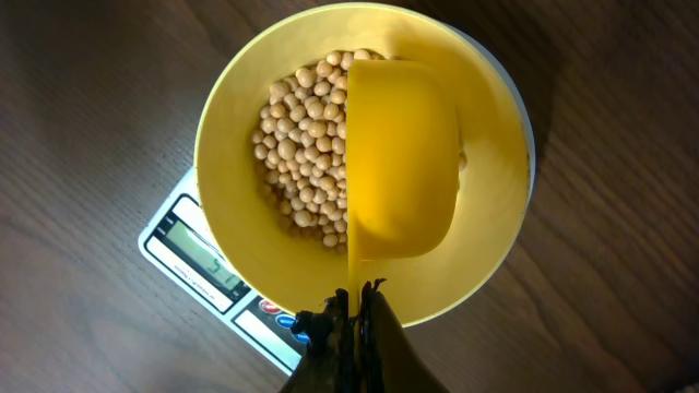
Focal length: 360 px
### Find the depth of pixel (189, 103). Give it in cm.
20.6 cm

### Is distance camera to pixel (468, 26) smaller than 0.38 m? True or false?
true

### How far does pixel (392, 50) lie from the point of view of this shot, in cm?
13.5 cm

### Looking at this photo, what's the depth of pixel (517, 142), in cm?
11.6 cm

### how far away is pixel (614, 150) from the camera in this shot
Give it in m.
0.192 m

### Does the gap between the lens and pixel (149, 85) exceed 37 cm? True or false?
false

